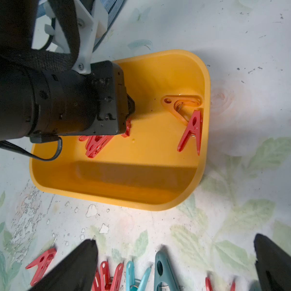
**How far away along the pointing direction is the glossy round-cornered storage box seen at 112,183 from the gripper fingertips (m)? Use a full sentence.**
The forward distance from the fingertips along the gripper's axis to the glossy round-cornered storage box seen at 112,183 is 0.141 metres.

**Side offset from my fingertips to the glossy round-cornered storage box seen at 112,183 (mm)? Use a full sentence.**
The side-to-side move that centers the gripper on the glossy round-cornered storage box seen at 112,183 is 91 millimetres to the left.

